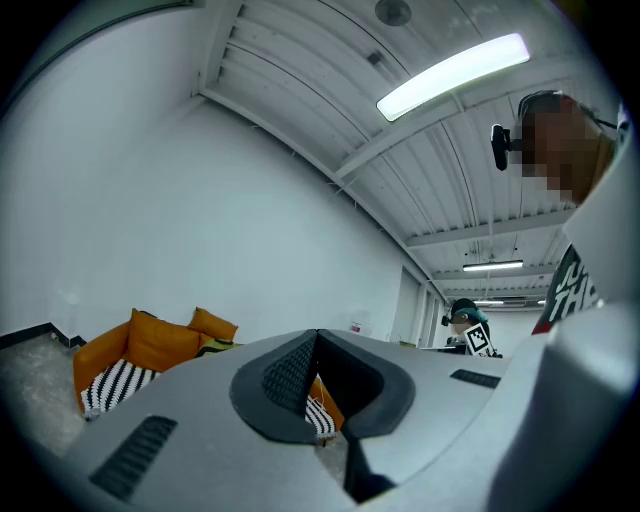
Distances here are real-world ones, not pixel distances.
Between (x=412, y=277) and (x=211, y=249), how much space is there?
10.081 ft

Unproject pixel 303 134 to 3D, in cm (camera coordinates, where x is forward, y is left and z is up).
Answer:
(113.4, 14.6, 108.9)

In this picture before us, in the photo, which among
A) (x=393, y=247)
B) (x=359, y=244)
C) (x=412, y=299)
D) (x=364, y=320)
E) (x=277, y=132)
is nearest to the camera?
(x=277, y=132)

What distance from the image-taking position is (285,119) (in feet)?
3.377

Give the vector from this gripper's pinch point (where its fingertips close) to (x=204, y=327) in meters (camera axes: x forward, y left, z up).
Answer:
(0.609, 0.694, -0.375)

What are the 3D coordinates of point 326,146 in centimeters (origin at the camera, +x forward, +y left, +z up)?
(121.4, -6.1, 101.1)

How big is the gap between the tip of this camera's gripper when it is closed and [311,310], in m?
1.196

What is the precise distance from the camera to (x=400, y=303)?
2.275 metres

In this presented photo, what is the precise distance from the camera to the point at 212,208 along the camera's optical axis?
857 millimetres

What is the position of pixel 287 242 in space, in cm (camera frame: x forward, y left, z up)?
(116.8, 25.5, 10.4)

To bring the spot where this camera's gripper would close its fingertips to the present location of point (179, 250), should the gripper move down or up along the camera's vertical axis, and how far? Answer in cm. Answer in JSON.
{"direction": "up", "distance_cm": 8.5}

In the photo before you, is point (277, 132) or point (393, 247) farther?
point (393, 247)

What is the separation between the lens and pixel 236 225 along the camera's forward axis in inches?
37.45

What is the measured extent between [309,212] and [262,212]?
0.421m

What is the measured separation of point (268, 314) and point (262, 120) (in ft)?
5.008

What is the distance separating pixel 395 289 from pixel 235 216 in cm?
213.3

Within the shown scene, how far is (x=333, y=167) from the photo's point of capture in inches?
51.32

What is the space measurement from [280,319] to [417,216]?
1.862 metres

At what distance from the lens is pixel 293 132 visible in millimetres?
1079

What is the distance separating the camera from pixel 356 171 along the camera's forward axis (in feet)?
4.421

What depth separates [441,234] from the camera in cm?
168.7

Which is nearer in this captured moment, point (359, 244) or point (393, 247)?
point (359, 244)

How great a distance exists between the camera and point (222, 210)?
0.898 m

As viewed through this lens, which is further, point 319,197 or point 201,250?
point 319,197

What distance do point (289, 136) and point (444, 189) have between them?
1.511 meters

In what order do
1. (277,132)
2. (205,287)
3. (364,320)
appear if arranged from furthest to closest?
(364,320), (277,132), (205,287)

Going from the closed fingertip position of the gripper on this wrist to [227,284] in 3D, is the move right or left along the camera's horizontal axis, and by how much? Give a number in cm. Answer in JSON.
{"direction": "left", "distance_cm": 60.5}
